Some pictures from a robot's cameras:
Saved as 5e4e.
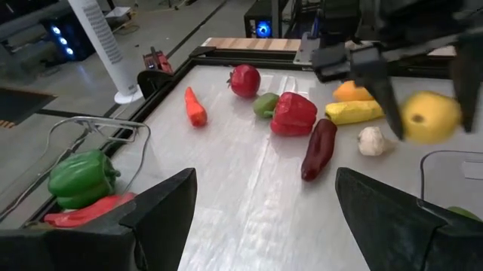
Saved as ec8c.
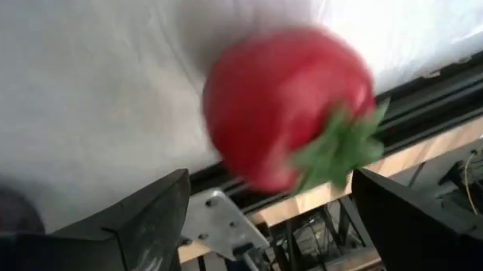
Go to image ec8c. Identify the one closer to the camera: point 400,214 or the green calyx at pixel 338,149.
point 400,214
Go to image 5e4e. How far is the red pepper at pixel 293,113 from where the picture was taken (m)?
about 0.41m
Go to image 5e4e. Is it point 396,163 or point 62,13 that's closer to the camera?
point 396,163
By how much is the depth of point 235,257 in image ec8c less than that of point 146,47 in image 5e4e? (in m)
2.97m
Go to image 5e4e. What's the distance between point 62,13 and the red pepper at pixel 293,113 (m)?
about 3.64m
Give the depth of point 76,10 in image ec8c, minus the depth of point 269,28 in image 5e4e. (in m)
-2.06m
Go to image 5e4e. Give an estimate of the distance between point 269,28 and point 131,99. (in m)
about 1.43m
